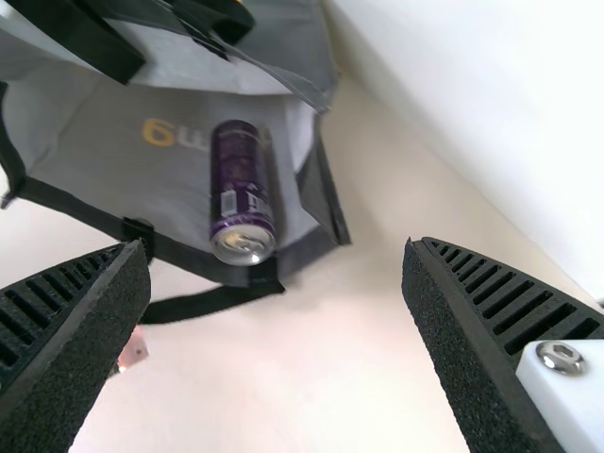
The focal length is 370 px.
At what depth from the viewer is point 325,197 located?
28.9 centimetres

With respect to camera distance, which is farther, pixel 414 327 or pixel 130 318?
pixel 414 327

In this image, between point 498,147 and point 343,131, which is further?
point 343,131

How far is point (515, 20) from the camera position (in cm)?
28.9

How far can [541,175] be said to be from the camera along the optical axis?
0.333 m

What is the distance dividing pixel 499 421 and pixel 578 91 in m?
0.305

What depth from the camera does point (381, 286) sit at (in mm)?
359

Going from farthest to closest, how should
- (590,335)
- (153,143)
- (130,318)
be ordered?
1. (153,143)
2. (130,318)
3. (590,335)

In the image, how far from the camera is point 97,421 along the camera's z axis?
306mm

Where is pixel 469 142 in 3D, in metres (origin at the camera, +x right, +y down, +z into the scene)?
(0.175, -0.088, 0.387)

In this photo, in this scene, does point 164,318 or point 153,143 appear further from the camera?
point 153,143

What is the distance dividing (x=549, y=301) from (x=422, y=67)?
37.5 cm

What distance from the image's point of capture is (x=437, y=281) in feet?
0.296

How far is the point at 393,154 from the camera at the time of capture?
440 mm

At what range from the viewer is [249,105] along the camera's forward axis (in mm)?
467

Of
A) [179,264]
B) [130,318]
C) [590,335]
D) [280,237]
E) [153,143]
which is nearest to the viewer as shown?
[590,335]

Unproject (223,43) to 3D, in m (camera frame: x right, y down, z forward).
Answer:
(-0.050, -0.114, 0.230)

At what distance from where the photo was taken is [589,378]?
0.187ft

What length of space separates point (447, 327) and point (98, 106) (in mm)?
422

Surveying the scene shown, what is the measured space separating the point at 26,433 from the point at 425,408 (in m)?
0.308

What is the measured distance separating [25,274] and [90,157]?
160mm

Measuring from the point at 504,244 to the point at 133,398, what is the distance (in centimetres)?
37.9

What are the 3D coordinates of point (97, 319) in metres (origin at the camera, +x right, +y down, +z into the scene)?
(-0.047, 0.021, 0.083)
